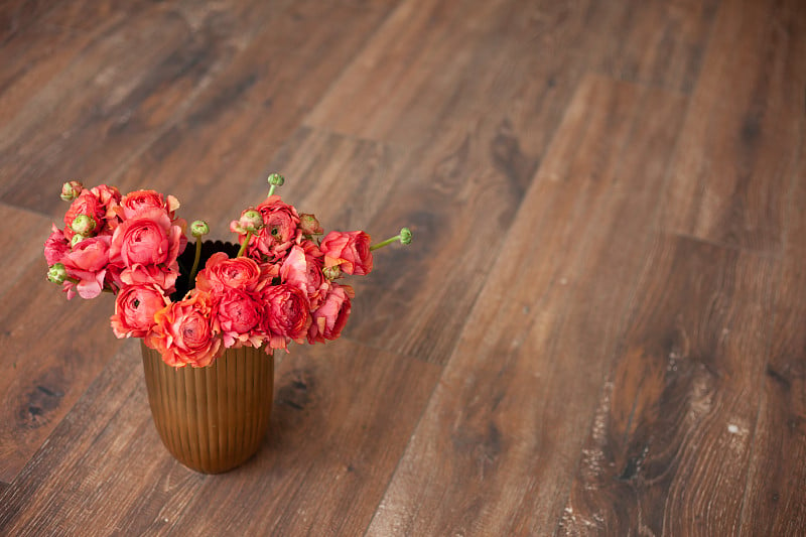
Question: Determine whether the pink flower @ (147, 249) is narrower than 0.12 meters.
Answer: Yep

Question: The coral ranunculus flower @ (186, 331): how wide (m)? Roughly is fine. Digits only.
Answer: 0.07

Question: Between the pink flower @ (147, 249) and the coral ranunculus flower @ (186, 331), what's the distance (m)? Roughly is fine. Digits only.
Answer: 0.08

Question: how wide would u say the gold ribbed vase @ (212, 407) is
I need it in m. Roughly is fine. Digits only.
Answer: 0.11

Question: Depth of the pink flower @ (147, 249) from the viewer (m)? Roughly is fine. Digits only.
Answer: 1.12

